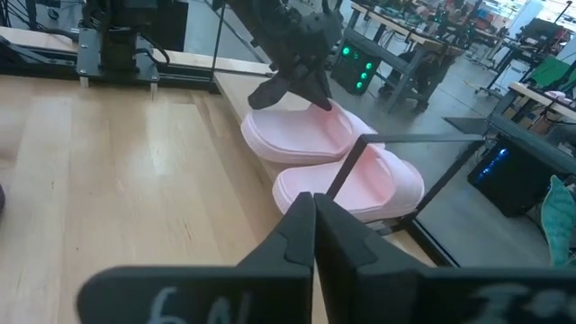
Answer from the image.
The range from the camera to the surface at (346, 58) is 355.1 cm.
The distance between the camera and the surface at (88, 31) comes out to 57.8 cm.
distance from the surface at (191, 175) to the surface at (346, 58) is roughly 347.9 cm
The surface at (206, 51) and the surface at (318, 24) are 253.5 cm apart.
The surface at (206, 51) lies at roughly 264.2 cm from the camera.
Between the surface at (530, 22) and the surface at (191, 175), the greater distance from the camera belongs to the surface at (530, 22).
